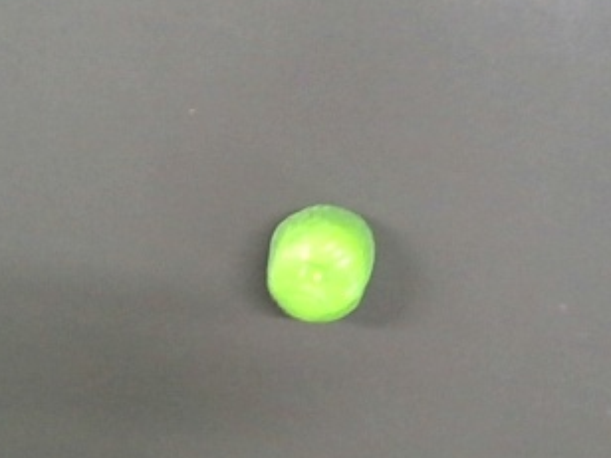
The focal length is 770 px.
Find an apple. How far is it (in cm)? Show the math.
Location: (324, 262)
Edge pixels: (321, 205), (321, 322)
Span in the image = 322 - 205 = 117 px
Real span ~ 7.6 cm
Distance from the camera = focal length * real span / span in the image = 770 * 7.6 / 117 = 50.0 cm
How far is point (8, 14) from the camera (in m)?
0.524
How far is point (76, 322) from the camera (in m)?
0.560
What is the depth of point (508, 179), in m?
0.527
